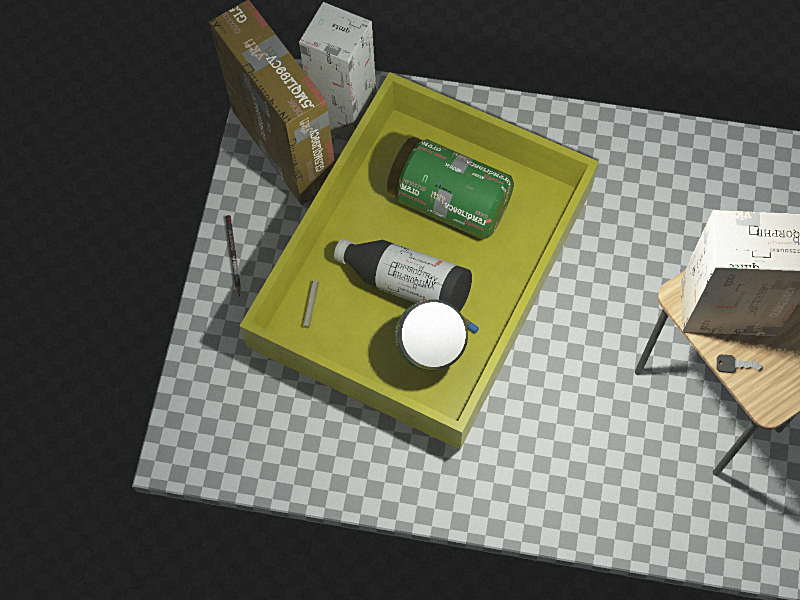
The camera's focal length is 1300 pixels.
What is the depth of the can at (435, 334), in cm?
157.1
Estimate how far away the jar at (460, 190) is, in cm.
164.7
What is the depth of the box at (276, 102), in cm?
164.5
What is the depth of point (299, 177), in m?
1.654
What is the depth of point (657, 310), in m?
1.658
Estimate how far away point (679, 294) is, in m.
1.407
